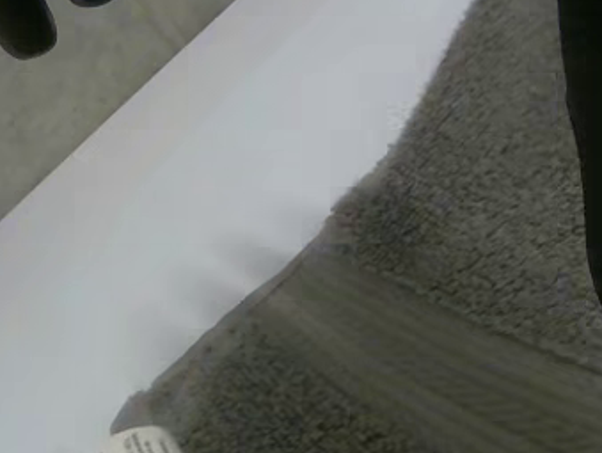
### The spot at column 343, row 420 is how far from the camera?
I'd say 7.8 in.

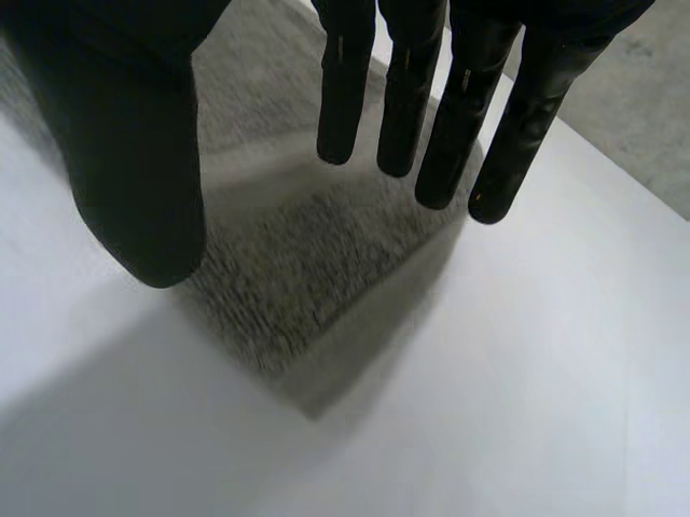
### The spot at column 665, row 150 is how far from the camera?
I'd say 20.5 in.

